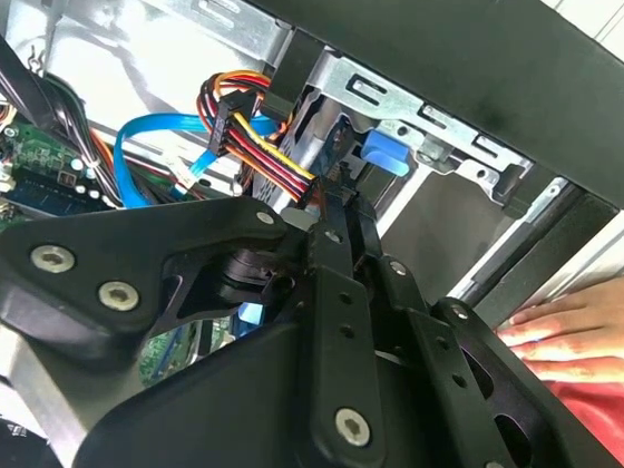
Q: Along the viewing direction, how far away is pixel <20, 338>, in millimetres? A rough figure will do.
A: 68
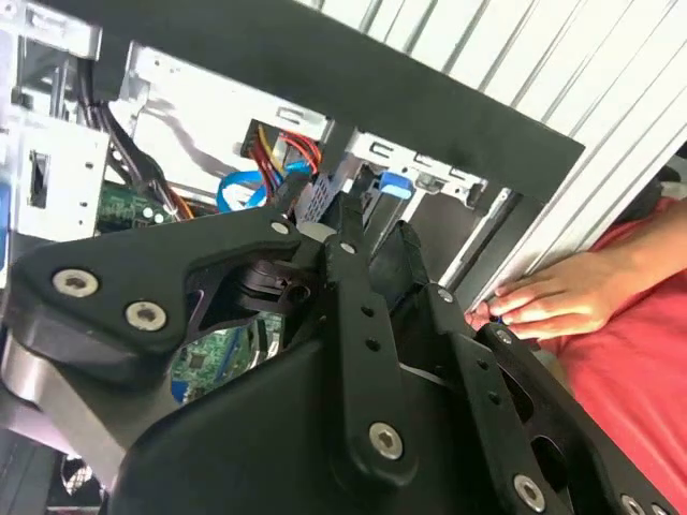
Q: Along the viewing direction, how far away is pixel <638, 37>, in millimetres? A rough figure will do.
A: 381
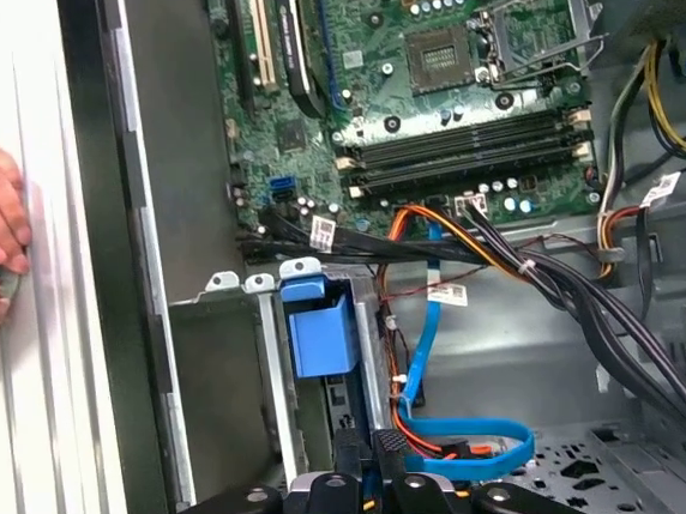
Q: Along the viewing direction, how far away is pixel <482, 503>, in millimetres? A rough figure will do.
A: 105
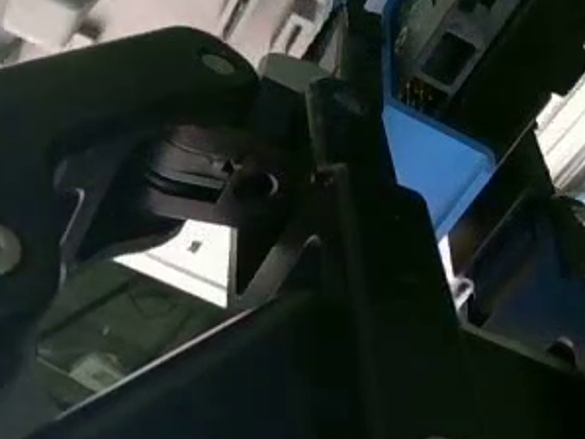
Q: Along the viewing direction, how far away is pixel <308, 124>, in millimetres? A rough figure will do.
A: 115
